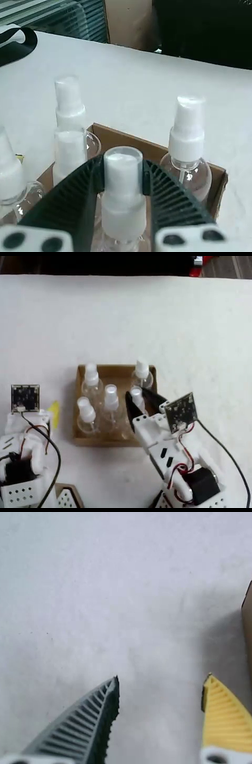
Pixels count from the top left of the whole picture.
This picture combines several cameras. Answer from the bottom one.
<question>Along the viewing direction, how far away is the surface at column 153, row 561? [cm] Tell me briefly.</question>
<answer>The z-distance from the camera to the surface at column 153, row 561 is 24.0 cm.</answer>
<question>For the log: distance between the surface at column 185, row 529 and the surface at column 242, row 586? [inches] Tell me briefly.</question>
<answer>The surface at column 185, row 529 and the surface at column 242, row 586 are 3.7 in apart.</answer>
